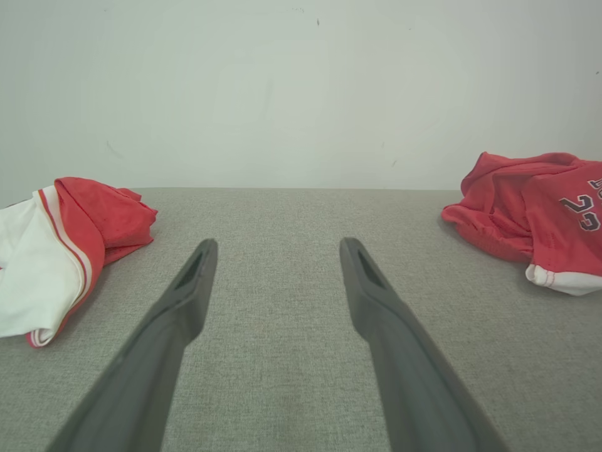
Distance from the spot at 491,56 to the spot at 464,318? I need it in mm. 568mm.
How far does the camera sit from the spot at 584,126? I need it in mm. 674mm.
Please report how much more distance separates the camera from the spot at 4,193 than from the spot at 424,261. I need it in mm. 293mm.
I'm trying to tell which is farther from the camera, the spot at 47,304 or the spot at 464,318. The spot at 464,318.
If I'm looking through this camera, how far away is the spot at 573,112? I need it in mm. 658mm.
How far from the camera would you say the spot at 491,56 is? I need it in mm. 597mm.
